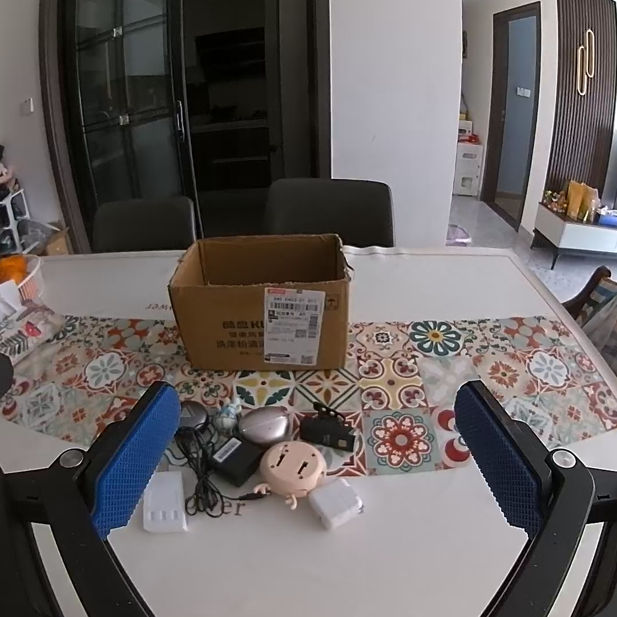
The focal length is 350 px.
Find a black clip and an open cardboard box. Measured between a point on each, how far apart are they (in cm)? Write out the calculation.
Black clip: pixel (328, 430), depth ≈ 39.5 cm
Open cardboard box: pixel (260, 315), depth ≈ 45.3 cm
Offset in the image plane ≈ 15.9 cm
Depth offset = 45.3 − 39.5 = 5.8 cm
Distance = √(offset in the image plane² + depth offset²) = √(15.9² + 5.8²) = 16.9 cm
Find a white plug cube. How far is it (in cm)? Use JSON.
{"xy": [336, 505], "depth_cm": 30.9}
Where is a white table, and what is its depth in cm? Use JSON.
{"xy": [369, 565], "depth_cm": 27.0}
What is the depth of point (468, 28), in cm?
294.5
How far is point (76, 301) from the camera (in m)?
0.69
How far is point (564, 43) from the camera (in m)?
1.67
